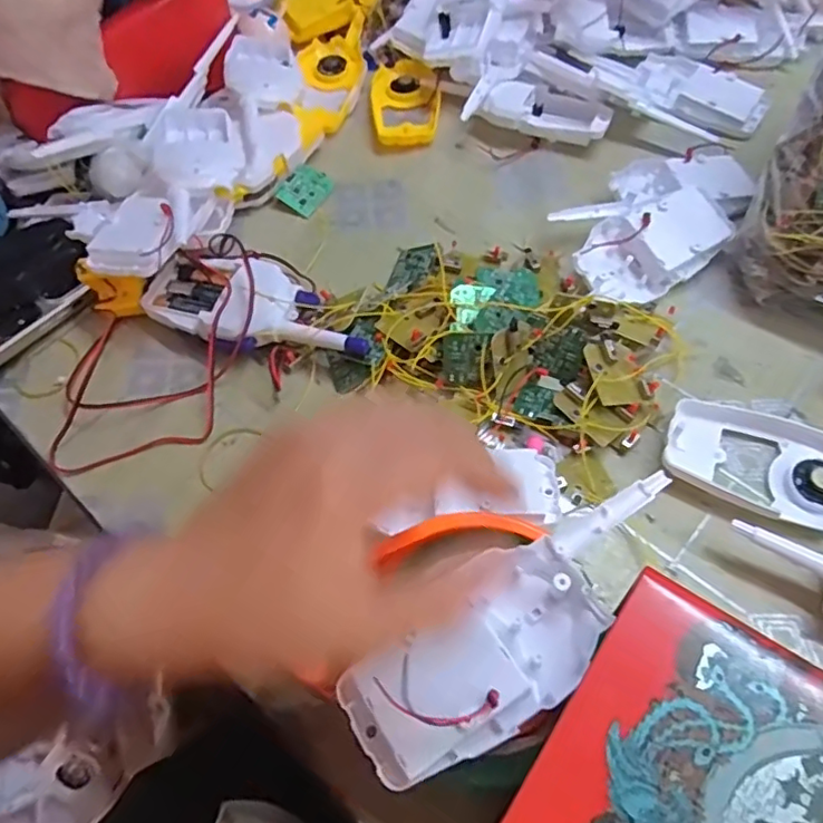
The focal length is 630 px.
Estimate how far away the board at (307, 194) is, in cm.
51.2
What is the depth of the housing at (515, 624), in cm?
26.2
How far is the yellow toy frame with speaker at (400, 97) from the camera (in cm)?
55.6
